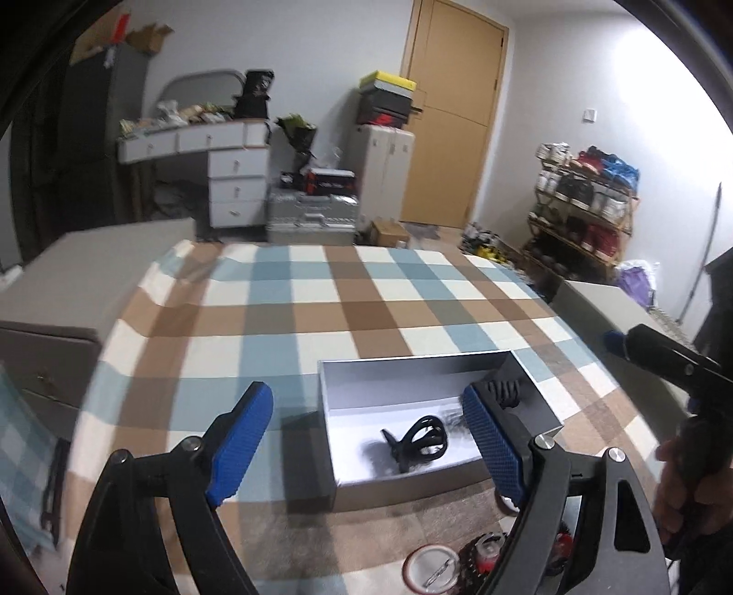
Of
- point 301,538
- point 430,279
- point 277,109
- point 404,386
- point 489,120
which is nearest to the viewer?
point 301,538

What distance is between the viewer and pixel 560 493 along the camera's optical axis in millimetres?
46

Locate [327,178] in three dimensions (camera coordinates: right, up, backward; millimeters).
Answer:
(-194, 659, -1267)

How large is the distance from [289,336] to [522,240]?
210.3cm

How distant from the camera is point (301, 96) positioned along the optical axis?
1461 mm

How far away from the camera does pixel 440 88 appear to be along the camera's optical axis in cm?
161.1

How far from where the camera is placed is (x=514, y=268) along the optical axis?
161.8cm

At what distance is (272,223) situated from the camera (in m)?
1.307

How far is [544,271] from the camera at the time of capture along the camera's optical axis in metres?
1.449

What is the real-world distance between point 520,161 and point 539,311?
197.1 cm

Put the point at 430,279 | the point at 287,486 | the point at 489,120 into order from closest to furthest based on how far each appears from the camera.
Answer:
the point at 287,486 < the point at 430,279 < the point at 489,120

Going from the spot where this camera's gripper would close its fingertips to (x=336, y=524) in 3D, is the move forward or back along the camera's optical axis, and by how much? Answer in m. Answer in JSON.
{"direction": "forward", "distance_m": 0.025}

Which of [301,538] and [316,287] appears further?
[316,287]

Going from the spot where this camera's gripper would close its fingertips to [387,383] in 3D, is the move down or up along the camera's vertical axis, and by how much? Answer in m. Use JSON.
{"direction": "down", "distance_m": 0.025}

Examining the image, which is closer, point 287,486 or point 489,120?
point 287,486

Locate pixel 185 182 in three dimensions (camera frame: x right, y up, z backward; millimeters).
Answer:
(-1233, 887, -1474)

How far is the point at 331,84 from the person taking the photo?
4.775 feet

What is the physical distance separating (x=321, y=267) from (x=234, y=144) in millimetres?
1270

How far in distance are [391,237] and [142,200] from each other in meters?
1.647

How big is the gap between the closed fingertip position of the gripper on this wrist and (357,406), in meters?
0.120

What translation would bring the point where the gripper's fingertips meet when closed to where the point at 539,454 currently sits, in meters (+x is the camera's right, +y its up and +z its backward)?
(0.050, -0.006, 0.068)

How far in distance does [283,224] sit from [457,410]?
129.7cm

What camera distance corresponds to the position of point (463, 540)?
5.85 inches

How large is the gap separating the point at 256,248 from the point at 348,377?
0.369 meters

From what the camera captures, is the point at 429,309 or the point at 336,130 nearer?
the point at 429,309

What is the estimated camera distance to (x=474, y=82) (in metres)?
1.599

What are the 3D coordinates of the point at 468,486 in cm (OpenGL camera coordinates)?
(8.3, -14.3, -18.9)
